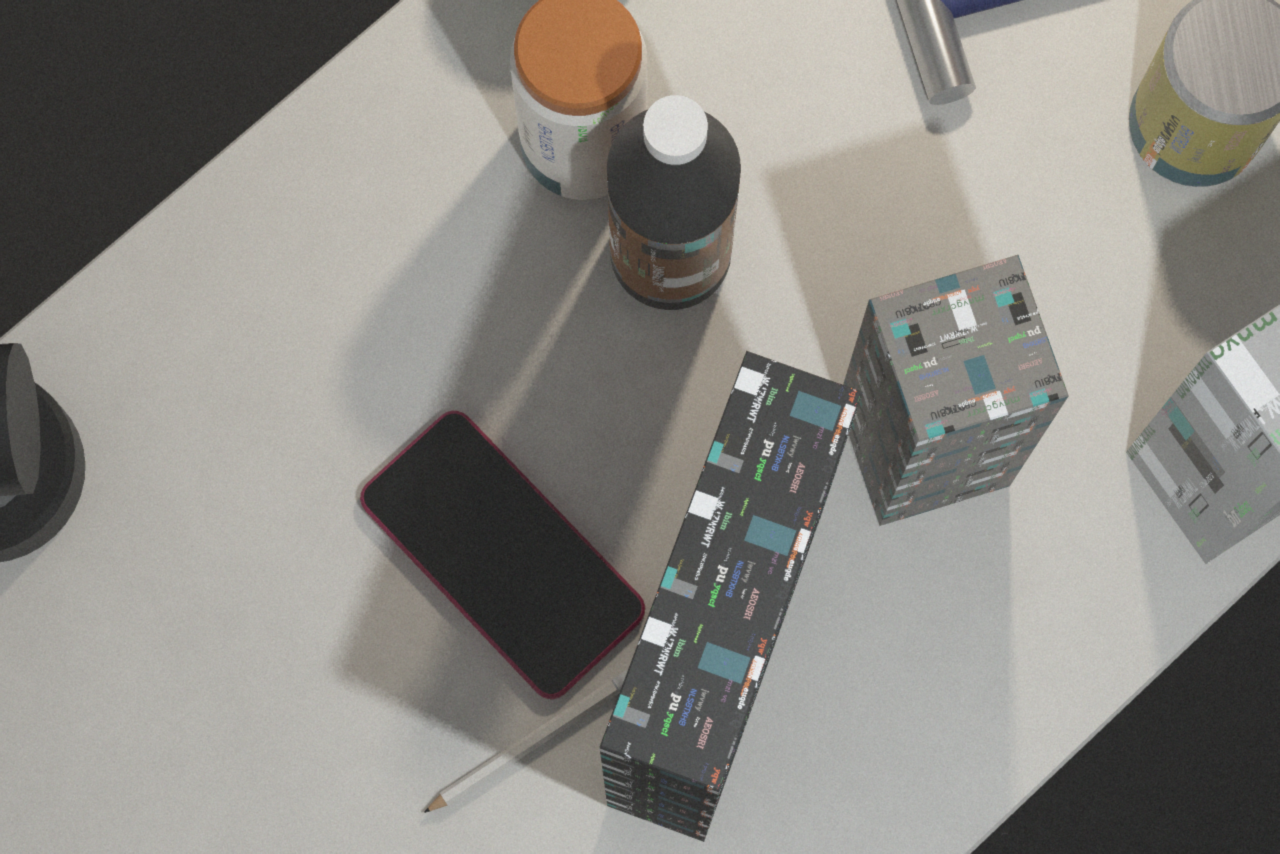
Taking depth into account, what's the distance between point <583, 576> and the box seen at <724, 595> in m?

About 0.29 m

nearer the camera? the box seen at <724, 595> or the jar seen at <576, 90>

The box

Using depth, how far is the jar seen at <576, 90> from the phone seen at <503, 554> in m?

About 0.25 m

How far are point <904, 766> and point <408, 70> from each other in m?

About 0.47 m

